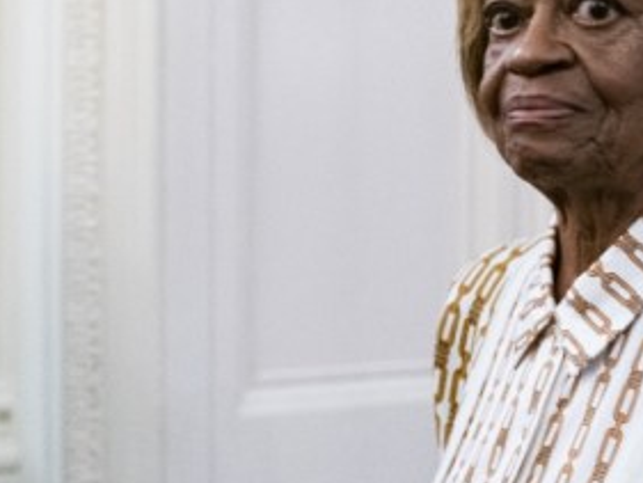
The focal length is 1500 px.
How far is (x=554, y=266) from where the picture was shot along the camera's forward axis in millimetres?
1156

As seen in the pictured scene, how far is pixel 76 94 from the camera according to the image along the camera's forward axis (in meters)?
2.04

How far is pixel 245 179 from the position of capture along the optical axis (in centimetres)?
209

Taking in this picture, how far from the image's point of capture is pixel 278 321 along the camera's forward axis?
213 cm

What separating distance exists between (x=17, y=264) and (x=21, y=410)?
0.21m

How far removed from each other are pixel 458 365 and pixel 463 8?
0.31m

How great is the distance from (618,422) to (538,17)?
281mm

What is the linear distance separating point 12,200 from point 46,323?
0.21m

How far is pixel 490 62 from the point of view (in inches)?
42.8

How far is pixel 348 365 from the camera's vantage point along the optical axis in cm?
220

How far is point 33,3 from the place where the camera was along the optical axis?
2.09m

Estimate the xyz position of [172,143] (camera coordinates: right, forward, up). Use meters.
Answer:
(-0.20, 2.02, 0.13)

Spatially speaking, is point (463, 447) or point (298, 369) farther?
point (298, 369)

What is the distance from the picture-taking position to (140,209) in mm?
2011

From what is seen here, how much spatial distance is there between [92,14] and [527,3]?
43.2 inches

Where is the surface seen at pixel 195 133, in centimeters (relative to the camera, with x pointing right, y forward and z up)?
(-17, 204, 15)

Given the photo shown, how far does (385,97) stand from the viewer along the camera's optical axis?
7.28ft

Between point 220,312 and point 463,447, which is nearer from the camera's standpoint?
point 463,447

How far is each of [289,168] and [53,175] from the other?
325 mm

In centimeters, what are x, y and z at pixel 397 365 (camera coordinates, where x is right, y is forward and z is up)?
(11, 225, -18)
